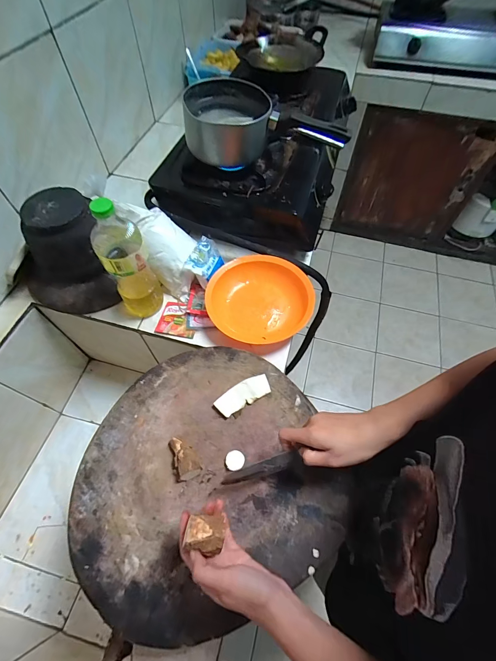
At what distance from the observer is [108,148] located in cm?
77.9

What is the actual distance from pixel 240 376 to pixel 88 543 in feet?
0.956

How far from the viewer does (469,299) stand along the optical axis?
154.7cm

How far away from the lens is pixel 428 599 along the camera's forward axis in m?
0.233

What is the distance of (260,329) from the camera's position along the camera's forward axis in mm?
592

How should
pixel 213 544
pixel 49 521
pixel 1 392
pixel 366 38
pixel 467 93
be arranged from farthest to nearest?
pixel 366 38
pixel 467 93
pixel 49 521
pixel 1 392
pixel 213 544

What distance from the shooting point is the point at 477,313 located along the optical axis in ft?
4.890

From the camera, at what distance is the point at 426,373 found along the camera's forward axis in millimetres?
1331

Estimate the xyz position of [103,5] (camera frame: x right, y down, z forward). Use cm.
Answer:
(-31.3, -70.6, 65.6)

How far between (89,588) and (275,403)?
1.050 ft

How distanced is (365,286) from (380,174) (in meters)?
0.538

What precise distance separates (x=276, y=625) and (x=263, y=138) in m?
0.708

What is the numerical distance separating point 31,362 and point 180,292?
35.8cm

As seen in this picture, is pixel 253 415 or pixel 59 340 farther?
pixel 59 340

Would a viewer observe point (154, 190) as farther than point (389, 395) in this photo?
No

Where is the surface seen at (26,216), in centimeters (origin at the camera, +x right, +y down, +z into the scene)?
(-36.3, -18.6, 49.6)

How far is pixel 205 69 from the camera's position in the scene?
96.3 cm

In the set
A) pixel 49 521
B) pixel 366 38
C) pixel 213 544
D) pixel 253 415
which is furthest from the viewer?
pixel 366 38

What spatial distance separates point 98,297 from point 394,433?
560mm

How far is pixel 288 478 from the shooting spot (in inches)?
16.45

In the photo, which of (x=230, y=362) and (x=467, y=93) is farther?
(x=467, y=93)

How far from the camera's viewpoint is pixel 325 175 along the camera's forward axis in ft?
2.577

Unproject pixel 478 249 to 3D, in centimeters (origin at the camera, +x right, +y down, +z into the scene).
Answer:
(126.4, -44.2, 165.9)
